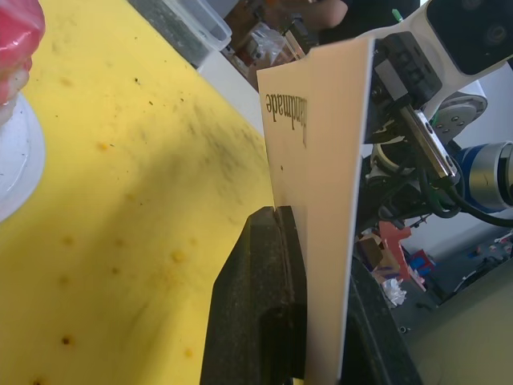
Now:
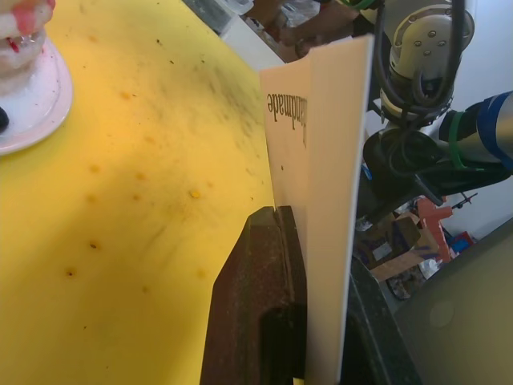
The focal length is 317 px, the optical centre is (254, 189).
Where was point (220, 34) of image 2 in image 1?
[197, 68]
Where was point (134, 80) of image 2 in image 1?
[111, 127]
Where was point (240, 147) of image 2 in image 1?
[222, 194]
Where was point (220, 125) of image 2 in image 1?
[200, 171]
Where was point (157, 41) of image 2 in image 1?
[135, 80]
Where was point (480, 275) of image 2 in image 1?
[464, 334]
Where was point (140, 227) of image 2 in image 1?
[121, 307]
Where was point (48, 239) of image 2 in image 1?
[12, 344]
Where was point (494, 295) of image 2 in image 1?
[479, 358]
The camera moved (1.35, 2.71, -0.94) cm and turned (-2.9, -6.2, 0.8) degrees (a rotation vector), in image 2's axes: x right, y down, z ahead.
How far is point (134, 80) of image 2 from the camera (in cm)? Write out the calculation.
Match in image 1: (111, 127)
Lens distortion: small
With the camera's turn undone = (111, 127) rotated by (2.9, 6.2, -0.8) degrees = (148, 115)
Parallax in y = 115 - 80 = 35 px
Pixels from centre = 115 - 189 = -74 px
Depth = (focal length * move down - pixels from centre * move ahead) / parallax = (317 * 2.71 - (-74) * (-0.94)) / 35 = (859.07 - 69.56) / 35 = 789.51 / 35 = 22.6 cm
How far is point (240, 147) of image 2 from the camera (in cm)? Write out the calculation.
Match in image 1: (222, 194)
Lens distortion: small
With the camera's turn undone = (222, 194) rotated by (2.9, 6.2, -0.8) degrees = (256, 178)
Parallax in y = 178 - 147 = 31 px
Pixels from centre = 178 - 189 = -11 px
Depth = (focal length * move down - pixels from centre * move ahead) / parallax = (317 * 2.71 - (-11) * (-0.94)) / 31 = (859.07 - 10.34) / 31 = 848.73 / 31 = 27.4 cm
